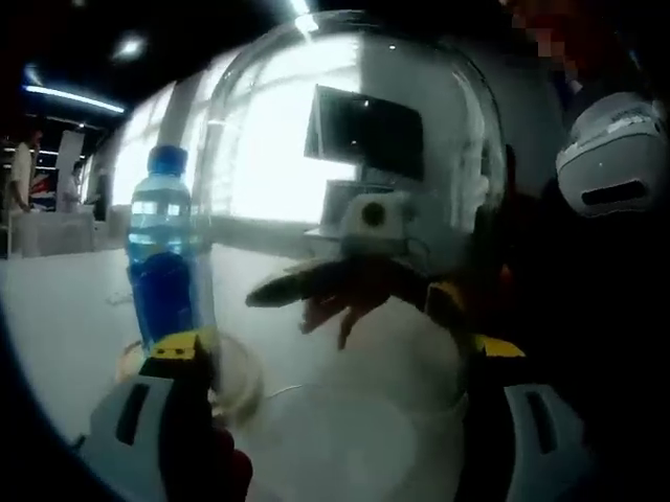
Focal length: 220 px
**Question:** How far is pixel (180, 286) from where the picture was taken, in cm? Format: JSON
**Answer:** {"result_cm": 14.6}

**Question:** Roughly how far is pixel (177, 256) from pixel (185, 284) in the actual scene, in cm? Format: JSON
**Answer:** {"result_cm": 2.7}

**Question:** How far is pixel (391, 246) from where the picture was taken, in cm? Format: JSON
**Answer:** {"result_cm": 21.1}

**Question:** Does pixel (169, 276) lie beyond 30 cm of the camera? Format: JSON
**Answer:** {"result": false}

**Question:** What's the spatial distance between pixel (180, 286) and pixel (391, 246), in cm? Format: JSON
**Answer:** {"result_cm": 19.5}

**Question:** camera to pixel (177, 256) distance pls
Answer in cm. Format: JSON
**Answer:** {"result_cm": 14.1}

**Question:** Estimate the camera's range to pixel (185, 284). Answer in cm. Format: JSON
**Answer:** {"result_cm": 15.2}

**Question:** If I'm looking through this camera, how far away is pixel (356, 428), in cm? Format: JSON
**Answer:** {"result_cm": 15.0}

